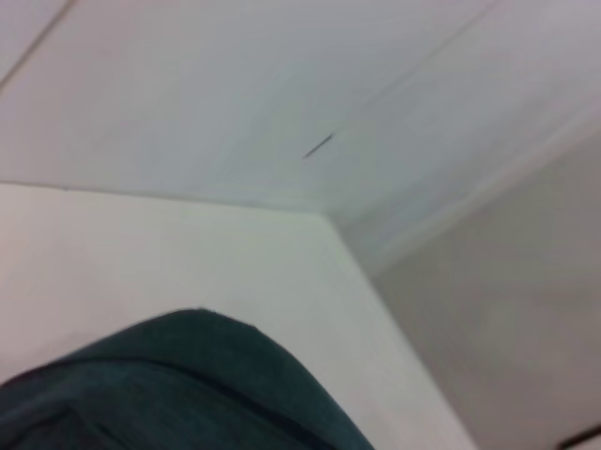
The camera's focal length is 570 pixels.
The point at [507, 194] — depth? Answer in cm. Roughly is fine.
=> That's 165 cm.
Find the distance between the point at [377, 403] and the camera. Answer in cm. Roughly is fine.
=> Roughly 71 cm.
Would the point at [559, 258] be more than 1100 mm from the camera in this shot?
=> yes
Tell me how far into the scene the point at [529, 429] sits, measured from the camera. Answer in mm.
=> Around 1673 mm.
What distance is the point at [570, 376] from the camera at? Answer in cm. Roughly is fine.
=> Its depth is about 162 cm.
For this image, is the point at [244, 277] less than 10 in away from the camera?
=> no
